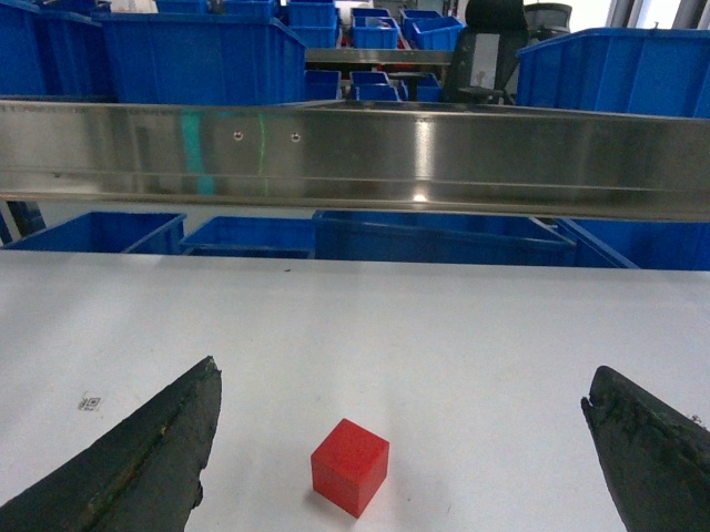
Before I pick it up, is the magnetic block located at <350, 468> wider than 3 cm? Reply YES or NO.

YES

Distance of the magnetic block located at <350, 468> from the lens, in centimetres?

That's 25.3 cm.

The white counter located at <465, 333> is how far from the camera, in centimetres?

42.0 cm, roughly.

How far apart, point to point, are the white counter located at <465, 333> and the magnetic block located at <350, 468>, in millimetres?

approx 205 mm

